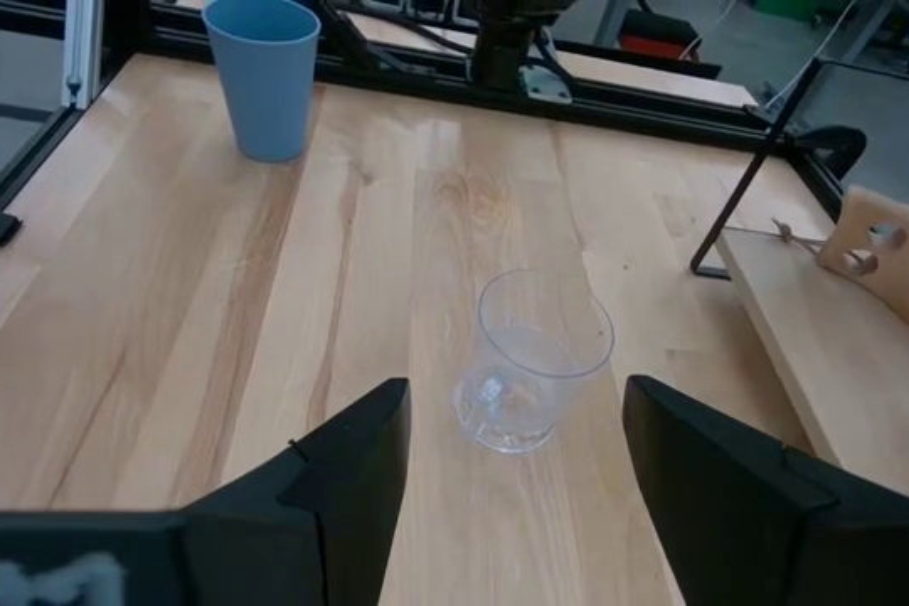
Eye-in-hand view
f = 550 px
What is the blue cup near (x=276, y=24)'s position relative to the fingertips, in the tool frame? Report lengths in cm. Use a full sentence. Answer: To touch the blue cup near (x=276, y=24), the robot must shift its gripper 15.7 centimeters left, 11.3 centimeters up and 37.3 centimeters forward.
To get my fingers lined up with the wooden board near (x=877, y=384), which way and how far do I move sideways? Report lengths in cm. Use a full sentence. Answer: The lateral shift required before the jaws line up with the wooden board near (x=877, y=384) is 25.7 centimeters right.
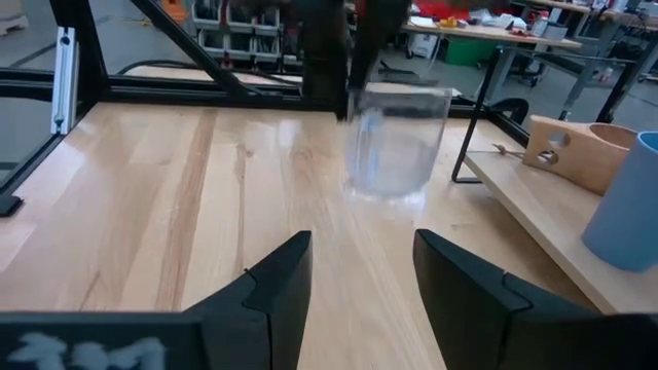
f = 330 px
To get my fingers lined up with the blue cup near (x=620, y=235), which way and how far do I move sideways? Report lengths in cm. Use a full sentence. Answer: The lateral shift required before the jaws line up with the blue cup near (x=620, y=235) is 24.2 centimeters right.
